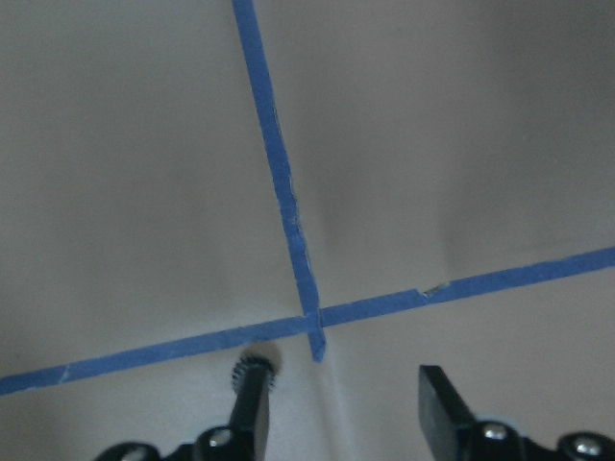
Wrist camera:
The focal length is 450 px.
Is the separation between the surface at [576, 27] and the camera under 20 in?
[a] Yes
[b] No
a
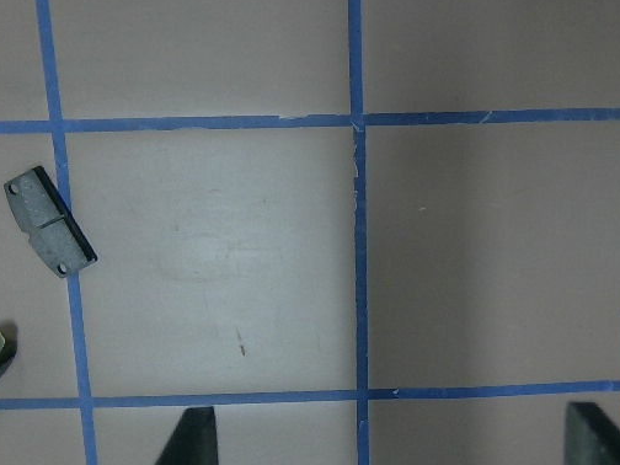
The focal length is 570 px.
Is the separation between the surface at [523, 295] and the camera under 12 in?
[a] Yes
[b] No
b
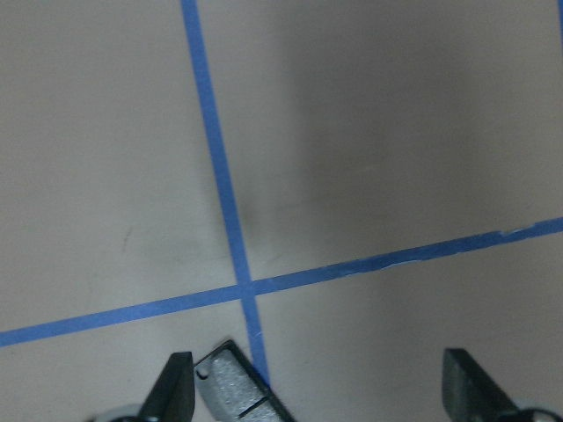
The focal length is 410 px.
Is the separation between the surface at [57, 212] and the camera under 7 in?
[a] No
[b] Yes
a
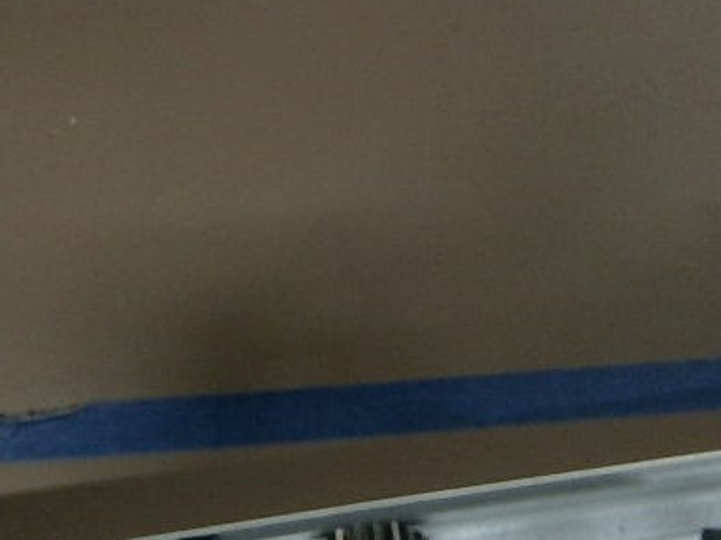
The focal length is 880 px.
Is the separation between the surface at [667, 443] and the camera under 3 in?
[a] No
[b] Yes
a
